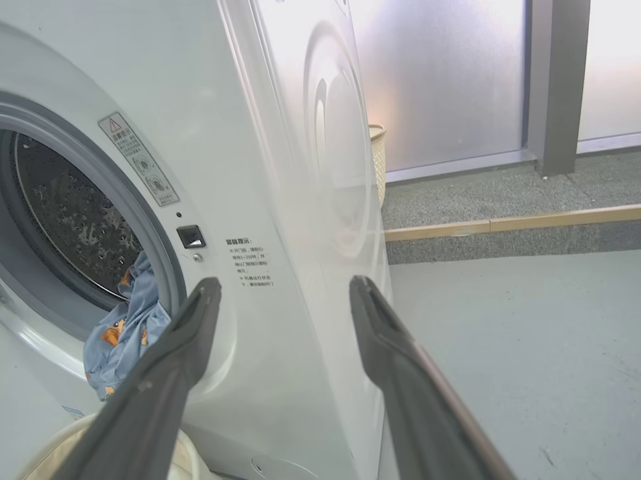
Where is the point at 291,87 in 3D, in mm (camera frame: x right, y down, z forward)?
(-23, -121, 256)

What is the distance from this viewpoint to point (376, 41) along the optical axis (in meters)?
0.918

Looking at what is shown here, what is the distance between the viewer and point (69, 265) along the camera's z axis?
0.461 metres

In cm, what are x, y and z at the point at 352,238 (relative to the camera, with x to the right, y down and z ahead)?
(3.9, -0.3, 41.8)

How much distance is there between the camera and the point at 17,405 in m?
0.523

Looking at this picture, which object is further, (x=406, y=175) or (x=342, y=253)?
(x=406, y=175)

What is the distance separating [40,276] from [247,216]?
405mm

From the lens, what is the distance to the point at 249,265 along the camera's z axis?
0.821 feet

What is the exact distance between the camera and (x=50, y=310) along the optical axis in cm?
41.5

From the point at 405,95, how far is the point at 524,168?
0.387 m

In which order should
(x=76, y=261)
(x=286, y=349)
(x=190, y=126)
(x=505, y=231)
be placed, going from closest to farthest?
(x=190, y=126)
(x=286, y=349)
(x=76, y=261)
(x=505, y=231)

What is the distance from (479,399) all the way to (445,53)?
84.6cm

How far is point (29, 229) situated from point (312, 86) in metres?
0.439

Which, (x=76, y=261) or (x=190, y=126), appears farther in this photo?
(x=76, y=261)

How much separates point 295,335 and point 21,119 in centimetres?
29.3

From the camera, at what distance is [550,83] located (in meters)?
0.811

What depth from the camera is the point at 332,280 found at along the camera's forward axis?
0.332 metres

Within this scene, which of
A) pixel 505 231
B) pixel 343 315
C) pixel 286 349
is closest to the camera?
pixel 286 349

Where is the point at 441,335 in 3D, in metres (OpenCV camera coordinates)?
(0.240, 0.191, 0.687)

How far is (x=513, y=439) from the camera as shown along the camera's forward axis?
0.512m

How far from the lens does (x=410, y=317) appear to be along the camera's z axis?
733 millimetres

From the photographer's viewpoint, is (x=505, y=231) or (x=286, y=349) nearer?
(x=286, y=349)

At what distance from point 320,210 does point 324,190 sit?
2.6cm
